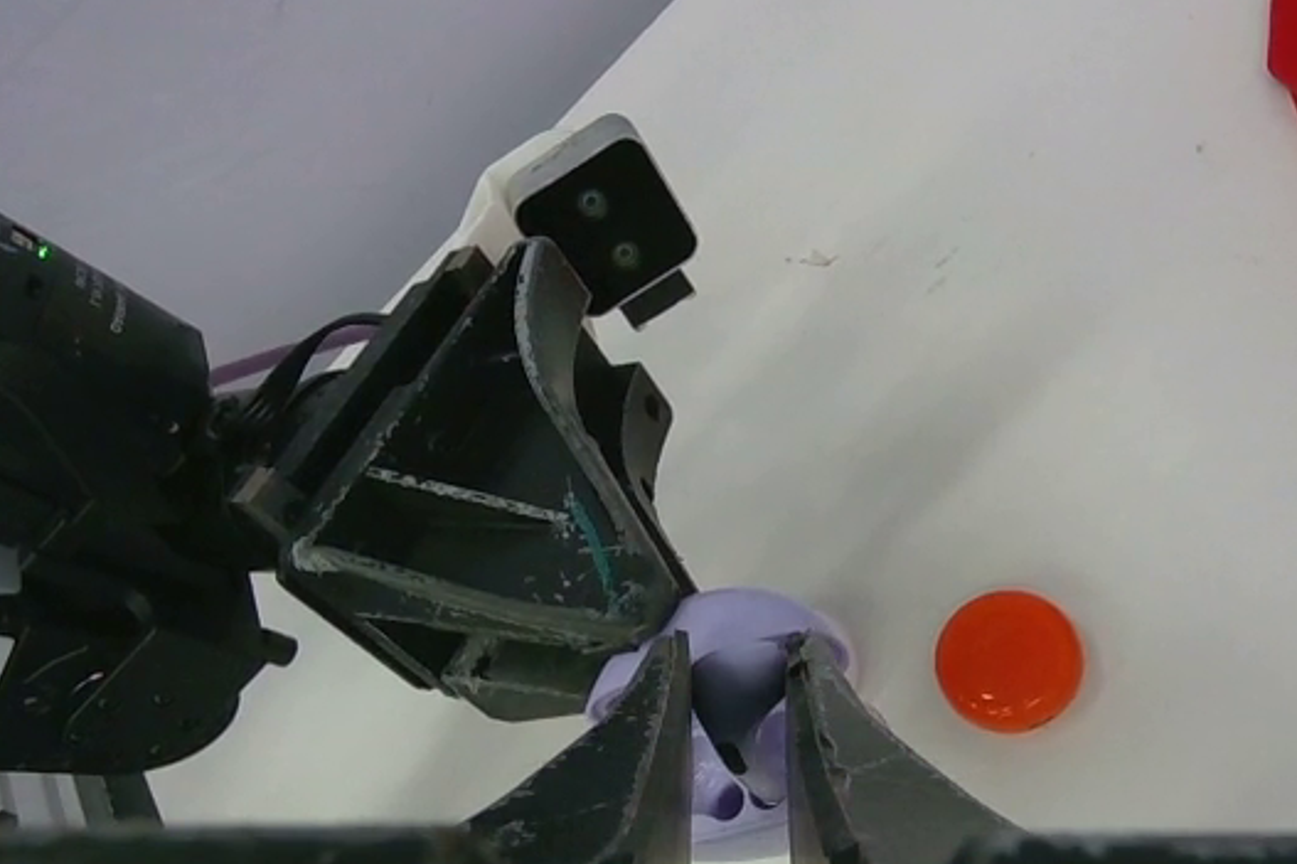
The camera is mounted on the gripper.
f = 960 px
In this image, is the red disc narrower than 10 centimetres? Yep.
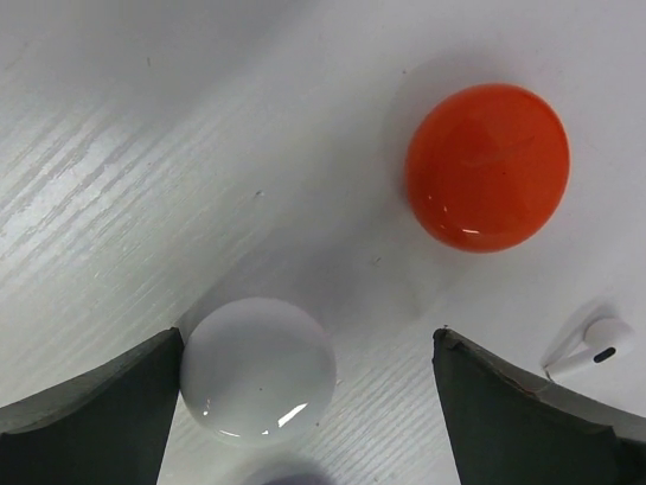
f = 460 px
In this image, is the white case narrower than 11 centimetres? Yep.
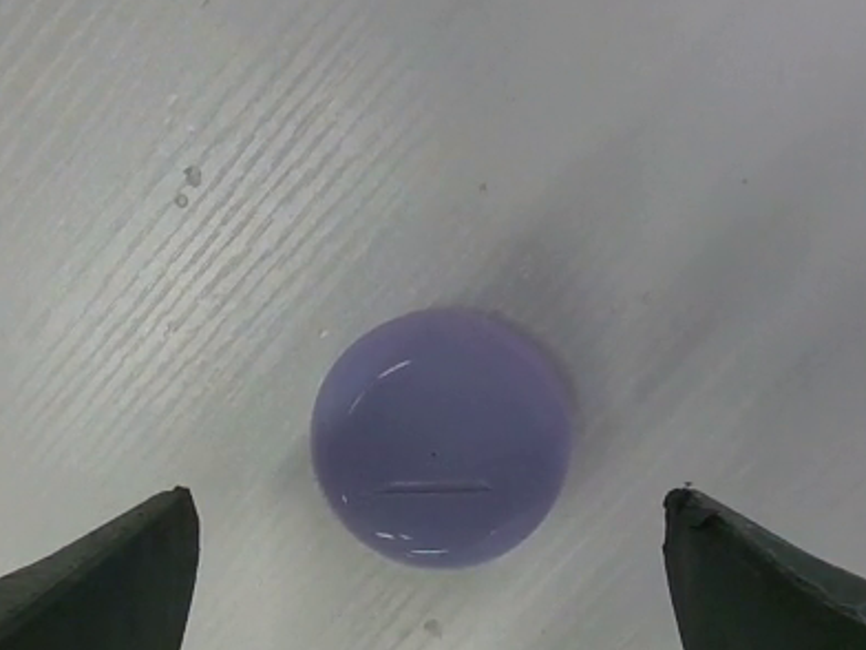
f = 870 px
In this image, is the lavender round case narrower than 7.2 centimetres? Yep.
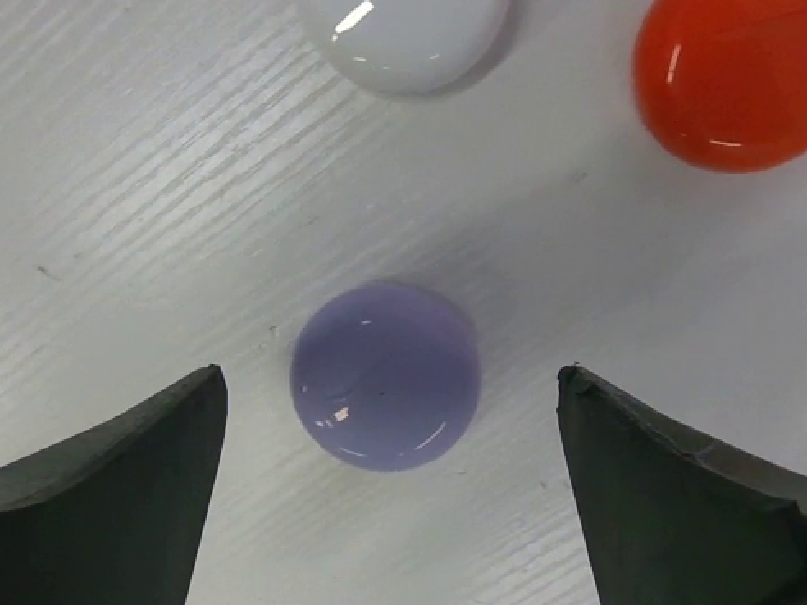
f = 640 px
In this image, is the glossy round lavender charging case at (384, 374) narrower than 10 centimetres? Yep.
